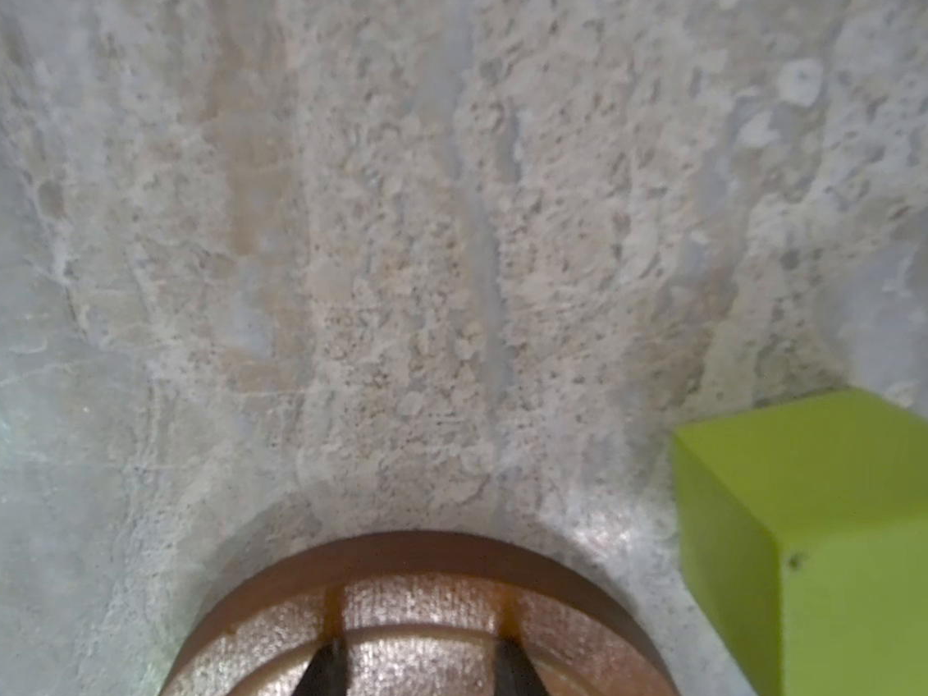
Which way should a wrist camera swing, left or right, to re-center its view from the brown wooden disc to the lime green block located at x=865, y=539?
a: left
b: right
b
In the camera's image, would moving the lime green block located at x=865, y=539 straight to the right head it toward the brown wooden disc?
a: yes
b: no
b
